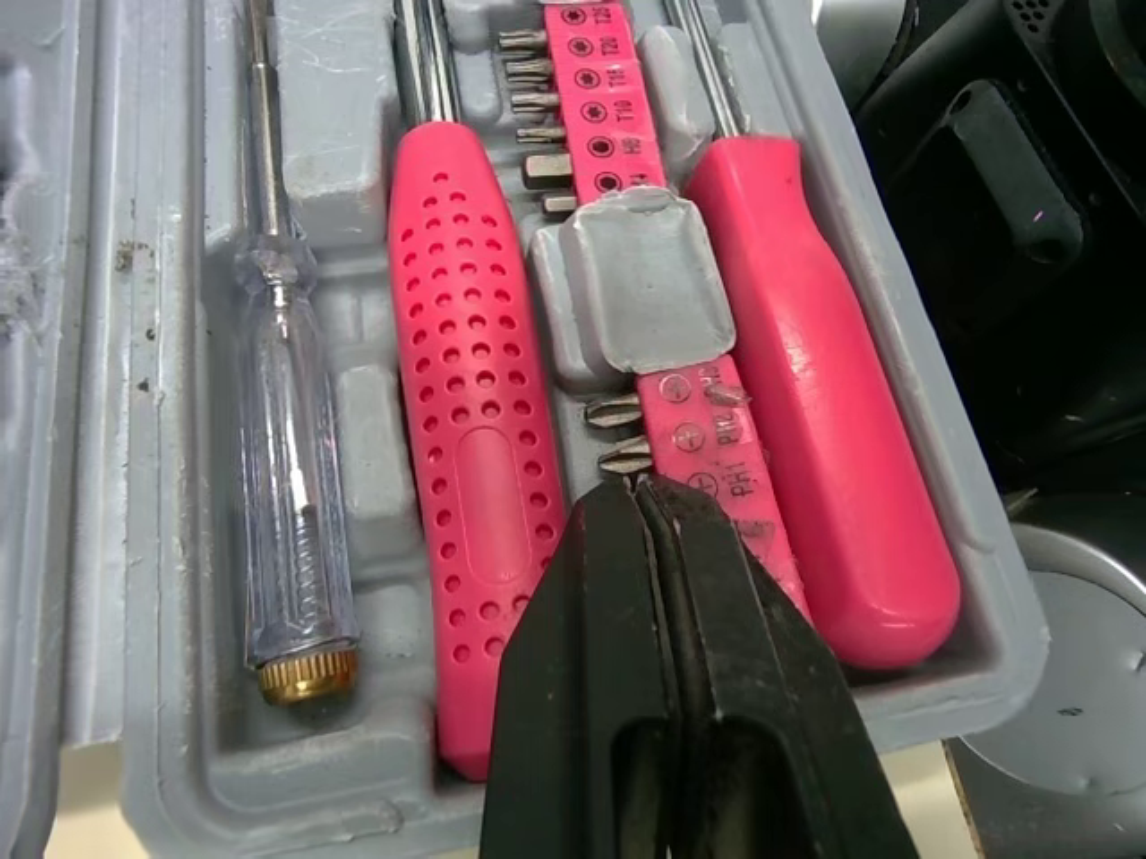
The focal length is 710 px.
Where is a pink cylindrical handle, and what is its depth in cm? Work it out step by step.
Location: (491, 500)
Edges: (412, 455), (553, 441)
Size in the image = √((553 - 412)² + (455 - 441)²) = 142 px
Physical size ≈ 2.1 cm
Depth = focal length · physical size / size in the image = 710 · 2.1 / 142 = 10.5 cm
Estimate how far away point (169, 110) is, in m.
0.113
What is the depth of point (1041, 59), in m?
0.184
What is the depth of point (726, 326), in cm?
11.1
